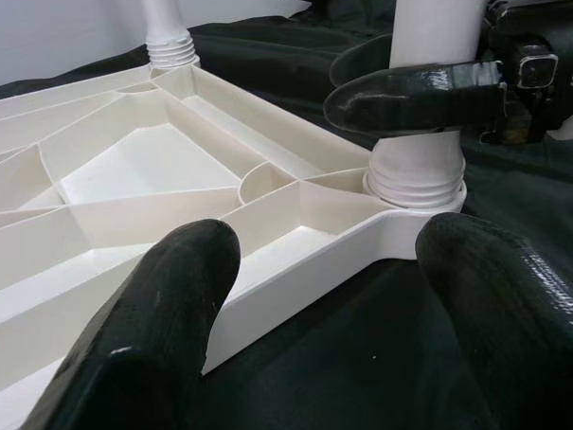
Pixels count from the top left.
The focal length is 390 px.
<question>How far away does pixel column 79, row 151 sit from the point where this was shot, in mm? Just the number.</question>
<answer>236</answer>
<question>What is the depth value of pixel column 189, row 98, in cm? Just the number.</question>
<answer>31.4</answer>
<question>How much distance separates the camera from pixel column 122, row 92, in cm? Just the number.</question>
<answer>28.6</answer>
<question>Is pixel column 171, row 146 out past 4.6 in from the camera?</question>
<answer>Yes.</answer>
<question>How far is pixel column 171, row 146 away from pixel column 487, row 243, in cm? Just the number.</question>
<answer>21.7</answer>
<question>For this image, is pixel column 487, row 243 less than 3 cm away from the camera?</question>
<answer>No.</answer>
